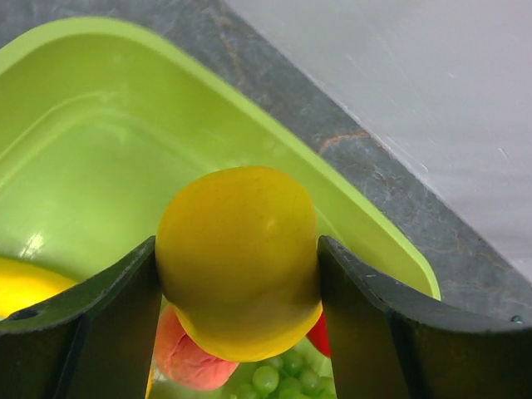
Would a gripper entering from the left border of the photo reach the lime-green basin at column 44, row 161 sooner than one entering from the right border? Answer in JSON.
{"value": "yes"}
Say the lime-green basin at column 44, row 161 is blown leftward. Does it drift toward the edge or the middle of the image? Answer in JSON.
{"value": "the edge"}
